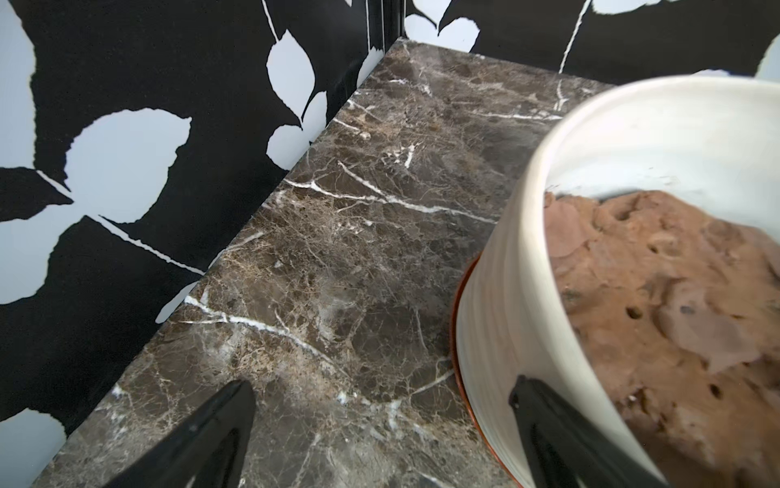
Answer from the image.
- TCP delta to the cream ribbed ceramic pot located at <683, 136>: Right by 167 millimeters, up by 66 millimeters and forward by 96 millimeters.
